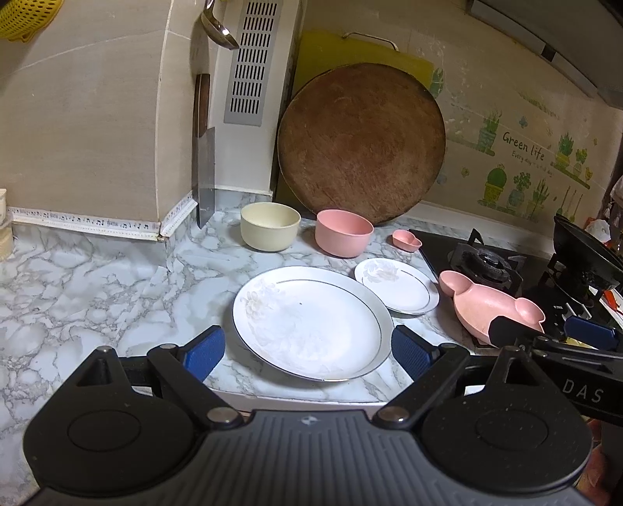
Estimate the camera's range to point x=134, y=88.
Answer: ~0.297 metres
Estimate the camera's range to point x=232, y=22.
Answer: ~0.436 metres
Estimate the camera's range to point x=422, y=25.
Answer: ~0.536 metres
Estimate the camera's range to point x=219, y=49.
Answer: ~0.467 metres
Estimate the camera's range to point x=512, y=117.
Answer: ~0.649 metres
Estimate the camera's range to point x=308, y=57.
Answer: ~0.561 metres
